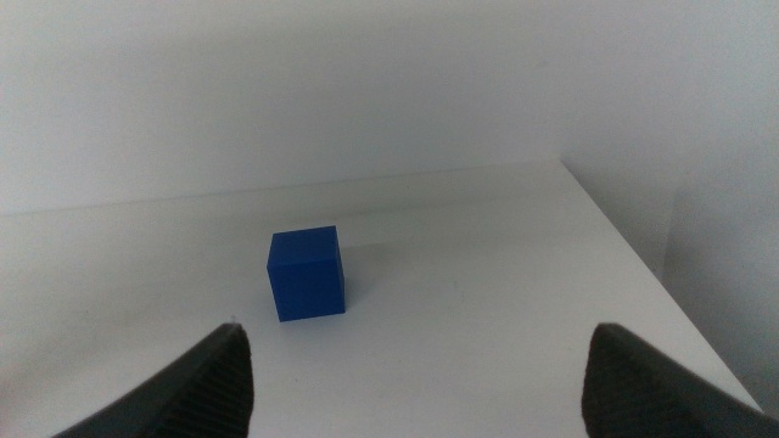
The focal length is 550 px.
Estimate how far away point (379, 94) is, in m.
0.592
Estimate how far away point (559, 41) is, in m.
0.575
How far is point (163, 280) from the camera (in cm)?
48.5
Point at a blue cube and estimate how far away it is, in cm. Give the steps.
Position in the image: (304, 257)
Endpoints: (299, 230), (311, 316)
Span in the image = sqrt((311 - 299)^2 + (316 - 230)^2) = 87 px
Physical span: about 6.8 cm
Distance = focal length * physical span / span in the image = 550 * 6.8 / 87 = 43.0 cm
